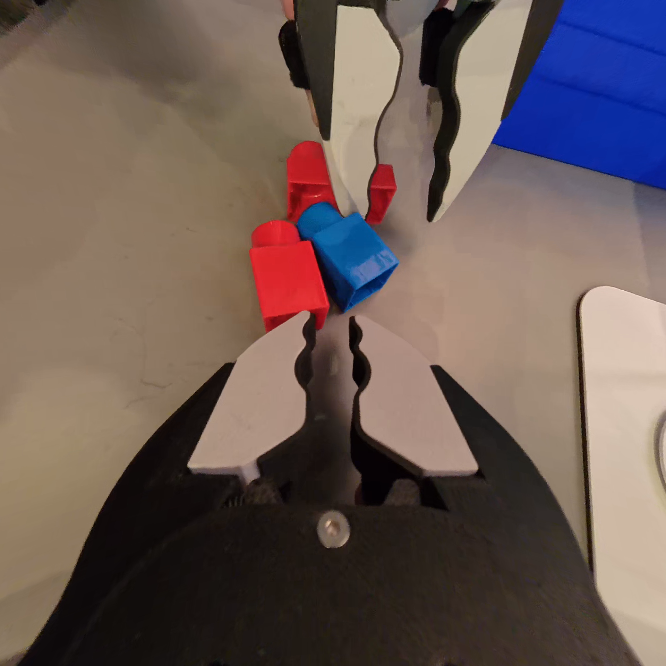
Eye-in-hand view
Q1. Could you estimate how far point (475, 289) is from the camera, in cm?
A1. about 18.8 cm

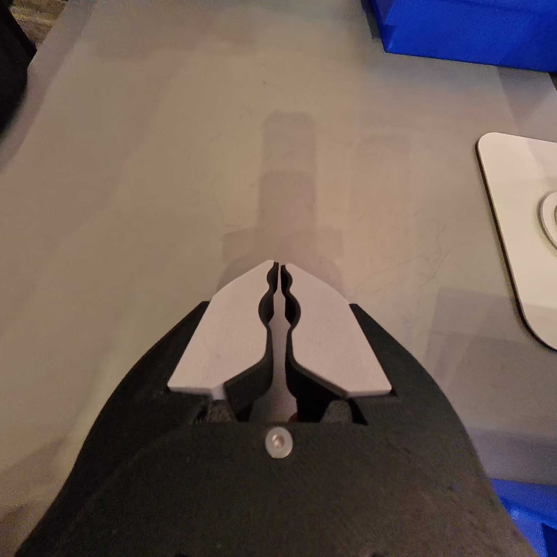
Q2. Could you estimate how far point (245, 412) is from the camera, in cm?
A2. about 14.4 cm

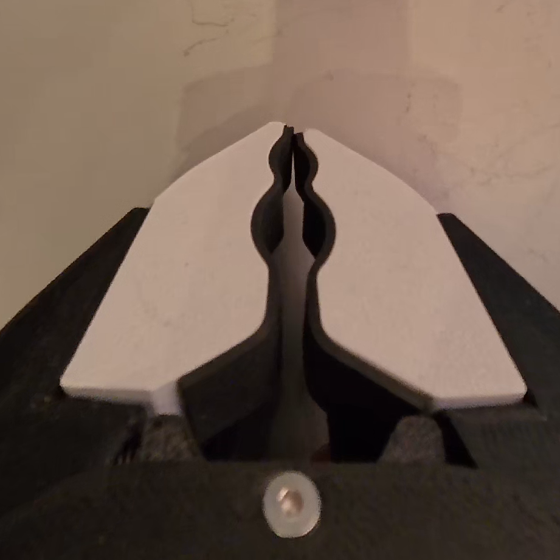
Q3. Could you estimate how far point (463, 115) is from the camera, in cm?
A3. about 16.0 cm

